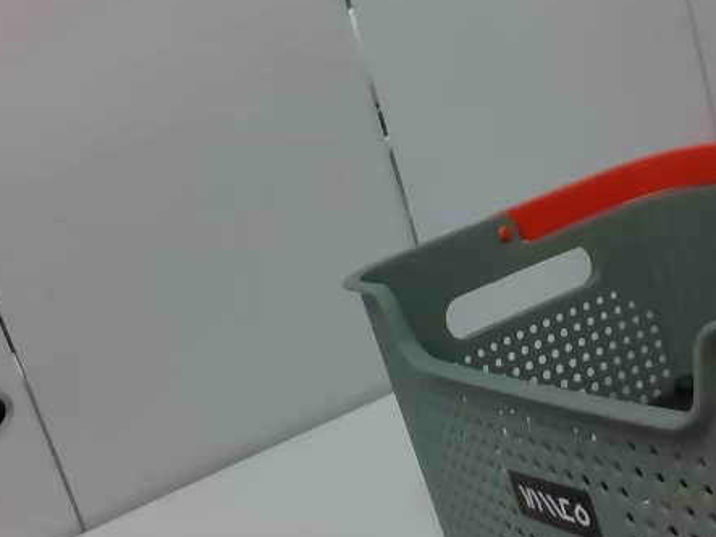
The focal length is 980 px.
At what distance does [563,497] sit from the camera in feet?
1.323

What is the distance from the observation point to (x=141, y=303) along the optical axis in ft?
2.864

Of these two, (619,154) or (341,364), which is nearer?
(619,154)

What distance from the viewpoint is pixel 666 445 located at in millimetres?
336

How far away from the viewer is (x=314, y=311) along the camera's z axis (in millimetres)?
930

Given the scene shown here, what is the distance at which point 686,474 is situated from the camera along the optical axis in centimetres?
33.4

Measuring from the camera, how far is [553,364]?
62.0cm

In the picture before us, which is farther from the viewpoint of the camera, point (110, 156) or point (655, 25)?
point (110, 156)

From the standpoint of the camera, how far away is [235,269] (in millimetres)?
900

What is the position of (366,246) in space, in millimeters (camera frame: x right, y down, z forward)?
(8, -21, 944)

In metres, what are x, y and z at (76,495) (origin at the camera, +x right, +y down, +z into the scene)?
(-0.249, 0.201, 0.863)

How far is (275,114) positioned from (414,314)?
38.7 cm

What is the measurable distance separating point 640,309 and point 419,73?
0.346 m

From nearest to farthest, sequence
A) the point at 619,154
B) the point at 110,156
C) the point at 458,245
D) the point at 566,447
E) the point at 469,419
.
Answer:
1. the point at 566,447
2. the point at 469,419
3. the point at 458,245
4. the point at 619,154
5. the point at 110,156

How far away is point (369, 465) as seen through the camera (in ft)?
2.608

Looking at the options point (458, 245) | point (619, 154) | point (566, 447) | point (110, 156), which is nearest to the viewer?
point (566, 447)

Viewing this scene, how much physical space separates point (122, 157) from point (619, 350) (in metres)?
0.462

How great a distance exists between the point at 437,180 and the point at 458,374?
500mm

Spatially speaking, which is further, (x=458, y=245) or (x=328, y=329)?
(x=328, y=329)

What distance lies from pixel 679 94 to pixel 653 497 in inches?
14.73

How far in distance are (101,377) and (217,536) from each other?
7.77 inches

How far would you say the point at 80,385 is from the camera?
859 mm

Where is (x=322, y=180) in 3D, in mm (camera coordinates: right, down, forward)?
(-34, -83, 924)
